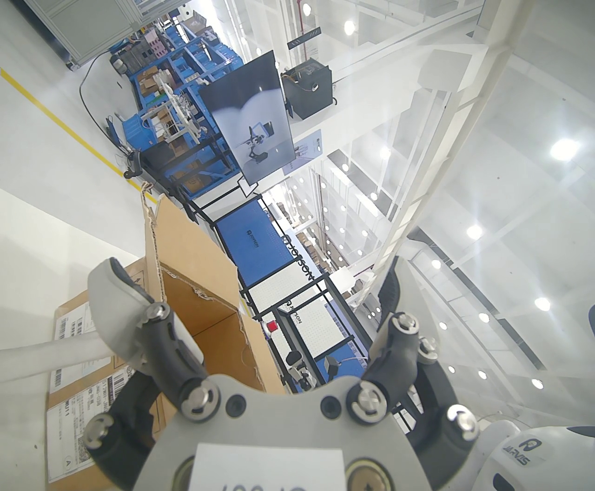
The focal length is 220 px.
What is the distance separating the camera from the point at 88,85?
2.320 metres

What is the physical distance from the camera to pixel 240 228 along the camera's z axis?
428.1 cm

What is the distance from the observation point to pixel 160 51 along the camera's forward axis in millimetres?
4615

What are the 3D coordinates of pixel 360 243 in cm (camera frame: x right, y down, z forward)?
(235.3, -18.5, 688.3)

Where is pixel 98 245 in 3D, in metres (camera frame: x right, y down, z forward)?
(-0.385, -0.009, 0.444)

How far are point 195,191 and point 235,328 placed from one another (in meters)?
3.403

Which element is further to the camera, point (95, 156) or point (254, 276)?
point (254, 276)

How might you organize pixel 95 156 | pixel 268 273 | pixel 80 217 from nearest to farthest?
pixel 80 217, pixel 95 156, pixel 268 273

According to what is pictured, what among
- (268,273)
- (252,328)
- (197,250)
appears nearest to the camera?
(197,250)

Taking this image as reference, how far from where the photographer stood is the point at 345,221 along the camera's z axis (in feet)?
22.988

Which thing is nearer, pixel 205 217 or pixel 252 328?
pixel 252 328

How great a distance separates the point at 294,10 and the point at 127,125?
3911 millimetres

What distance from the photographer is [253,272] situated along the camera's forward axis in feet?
12.694

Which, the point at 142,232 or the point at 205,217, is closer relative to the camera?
the point at 142,232

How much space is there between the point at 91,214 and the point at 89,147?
80.8 centimetres

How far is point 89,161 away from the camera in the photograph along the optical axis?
5.398 feet

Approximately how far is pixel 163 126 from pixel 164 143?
907mm

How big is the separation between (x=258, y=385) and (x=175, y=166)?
2806 millimetres

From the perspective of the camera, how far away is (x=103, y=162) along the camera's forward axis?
1.842 m

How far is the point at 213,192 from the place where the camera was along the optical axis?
3761 millimetres

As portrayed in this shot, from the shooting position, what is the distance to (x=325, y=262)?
6955 millimetres

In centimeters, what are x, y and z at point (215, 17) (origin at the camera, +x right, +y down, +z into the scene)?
(-176.5, -599.2, 531.1)

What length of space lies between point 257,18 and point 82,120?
17.095 ft
